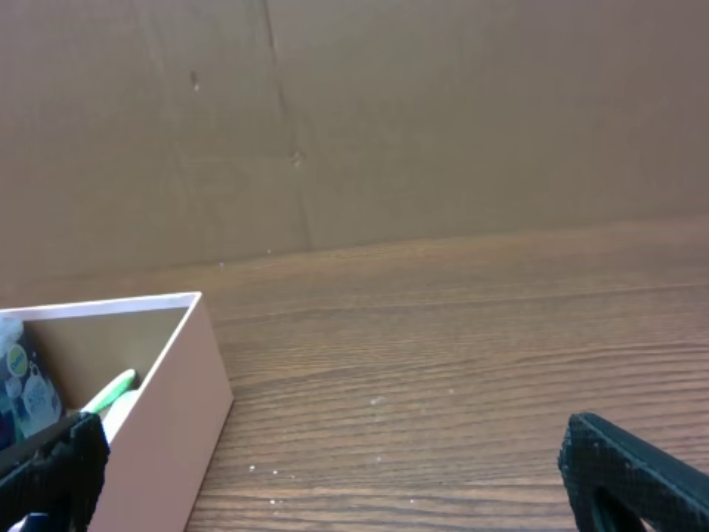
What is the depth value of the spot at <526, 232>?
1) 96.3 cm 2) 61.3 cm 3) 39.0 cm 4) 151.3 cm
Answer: 2)
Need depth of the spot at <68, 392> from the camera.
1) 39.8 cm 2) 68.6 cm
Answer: 1)
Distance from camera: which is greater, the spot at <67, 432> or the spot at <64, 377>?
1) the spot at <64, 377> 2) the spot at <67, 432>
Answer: 1)
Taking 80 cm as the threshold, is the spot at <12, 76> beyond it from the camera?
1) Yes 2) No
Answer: 2)
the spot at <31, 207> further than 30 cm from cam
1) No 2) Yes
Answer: 2)
